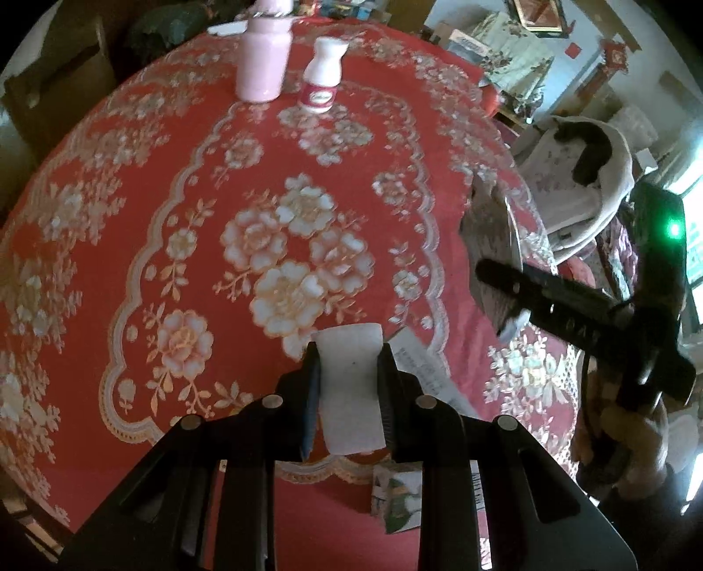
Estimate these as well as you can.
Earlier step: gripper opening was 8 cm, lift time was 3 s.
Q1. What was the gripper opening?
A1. The gripper opening was 8 cm.

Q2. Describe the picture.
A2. A black gripper holds a pale, rounded object over a table with a floral cloth, with two bottles at the far end and another handheld gripper on the right.

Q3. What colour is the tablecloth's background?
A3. The tablecloth's background is red.

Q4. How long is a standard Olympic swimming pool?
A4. 50 metres

Q5. The point seen at x=349, y=387 and point x=185, y=242: how much farther off is the second one? (in millimeters) Digits only.
A5. 82

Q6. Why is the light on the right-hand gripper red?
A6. It isn't red; it's green.

